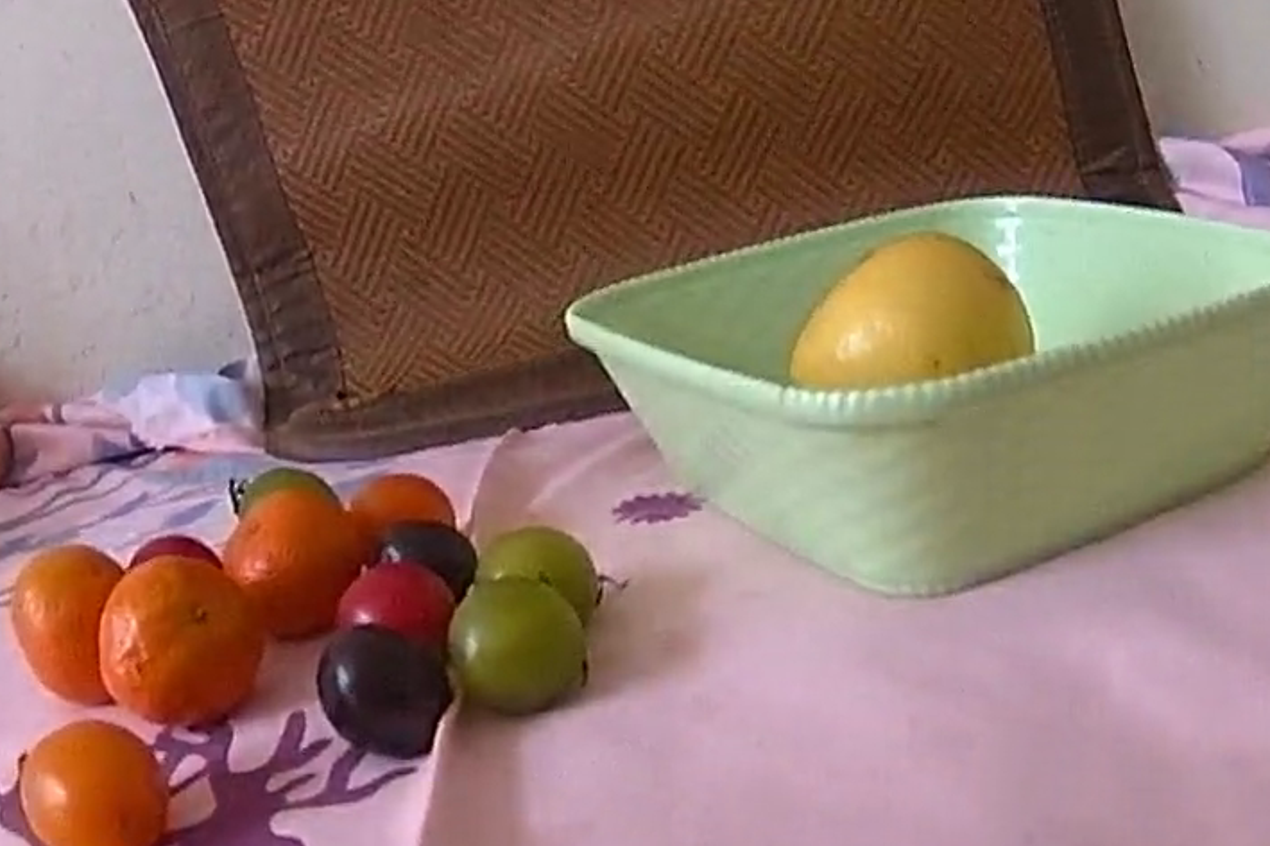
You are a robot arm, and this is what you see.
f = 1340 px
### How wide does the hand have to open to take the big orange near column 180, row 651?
Around 3.8 cm, I'd say.

